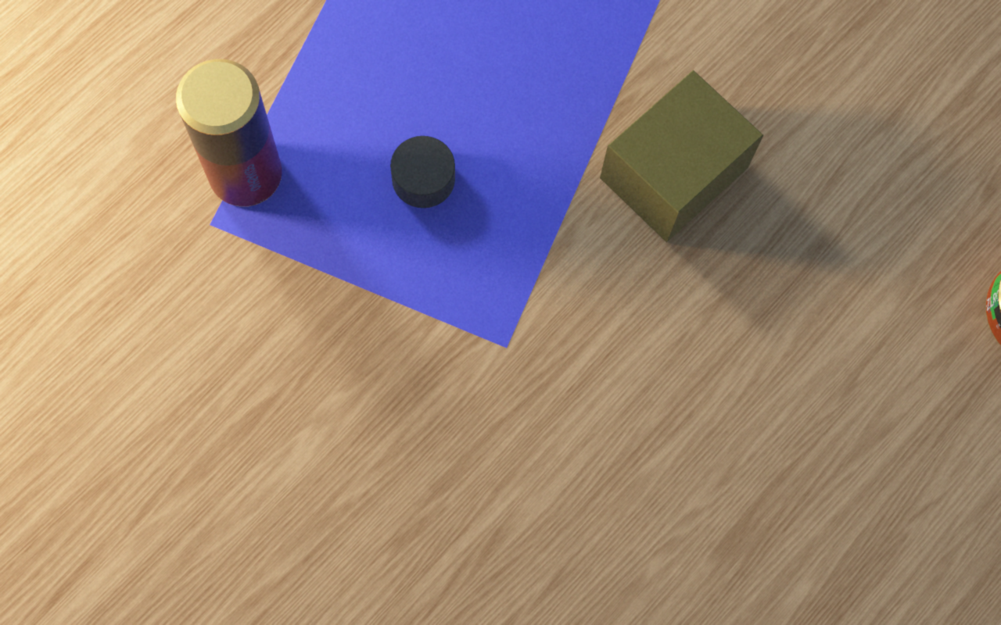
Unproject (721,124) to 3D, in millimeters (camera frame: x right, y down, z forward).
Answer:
(153, -131, 1021)

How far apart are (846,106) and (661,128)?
0.545 feet

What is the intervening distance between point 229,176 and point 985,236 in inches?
21.31

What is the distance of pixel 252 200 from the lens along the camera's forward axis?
1.043 m

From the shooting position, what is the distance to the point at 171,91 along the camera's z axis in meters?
1.082

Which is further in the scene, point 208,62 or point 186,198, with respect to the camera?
point 186,198

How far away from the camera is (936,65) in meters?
1.106

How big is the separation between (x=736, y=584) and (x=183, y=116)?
476 millimetres

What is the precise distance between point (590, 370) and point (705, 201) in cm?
14.7

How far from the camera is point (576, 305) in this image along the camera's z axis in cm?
104.2

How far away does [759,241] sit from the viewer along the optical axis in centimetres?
106.0

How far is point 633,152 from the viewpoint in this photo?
1.013 meters

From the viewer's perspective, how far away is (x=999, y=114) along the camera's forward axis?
1.095m

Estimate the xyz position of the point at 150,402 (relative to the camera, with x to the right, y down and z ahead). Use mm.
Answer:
(-241, 62, 1013)

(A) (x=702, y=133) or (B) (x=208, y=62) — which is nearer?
(B) (x=208, y=62)

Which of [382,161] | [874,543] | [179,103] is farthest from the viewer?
[382,161]

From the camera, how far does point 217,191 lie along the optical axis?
1039 millimetres
